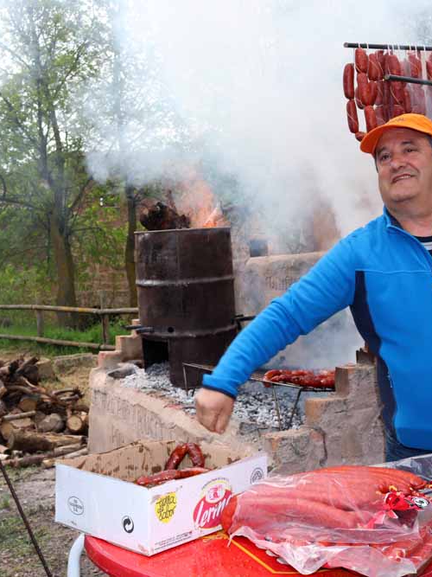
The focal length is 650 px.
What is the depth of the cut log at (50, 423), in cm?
752.0
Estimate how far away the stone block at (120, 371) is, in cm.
652.3
